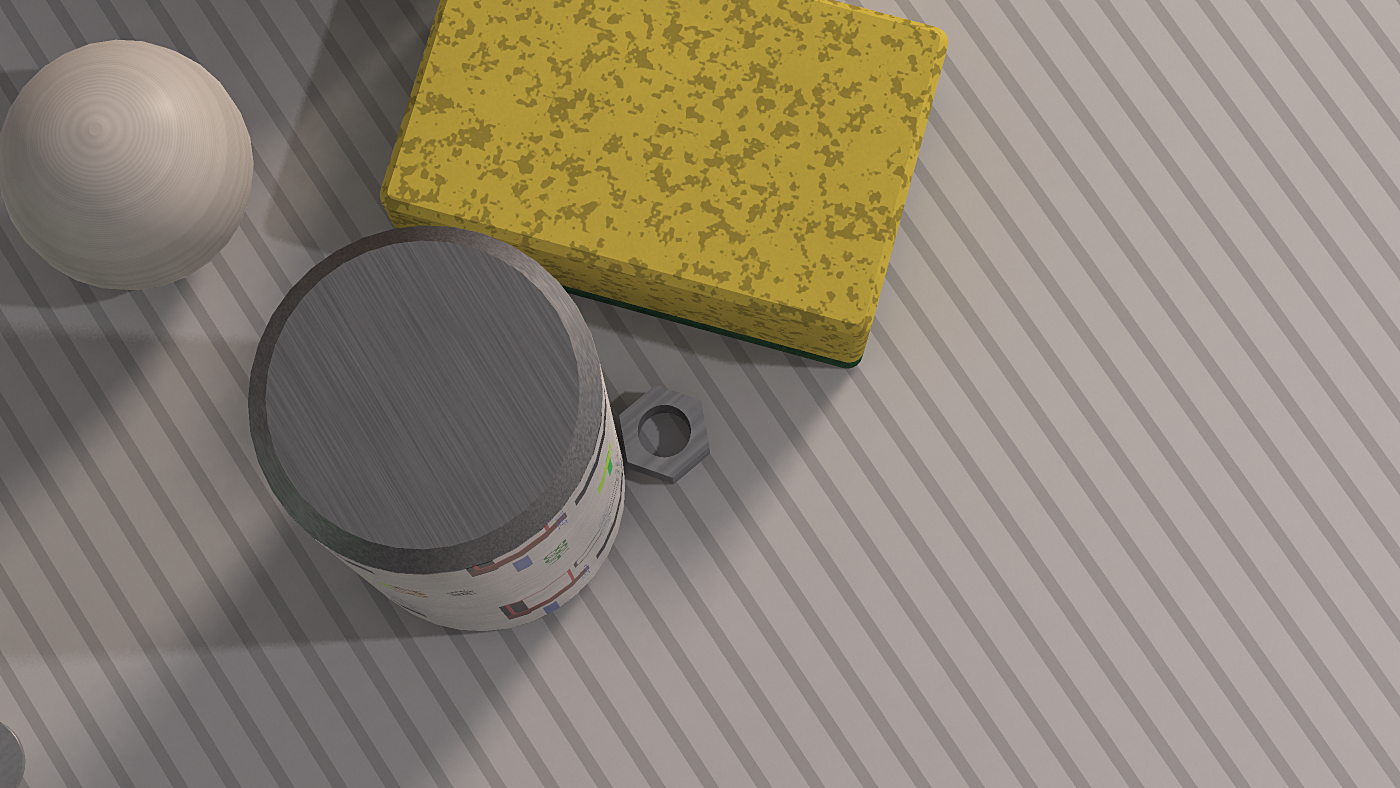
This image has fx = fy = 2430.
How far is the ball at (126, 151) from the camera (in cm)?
53.7
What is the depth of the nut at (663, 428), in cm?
56.5
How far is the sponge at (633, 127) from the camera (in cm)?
54.5
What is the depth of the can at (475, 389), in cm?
44.9
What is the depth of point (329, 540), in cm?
44.5
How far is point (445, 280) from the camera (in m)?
0.451
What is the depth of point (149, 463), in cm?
56.9
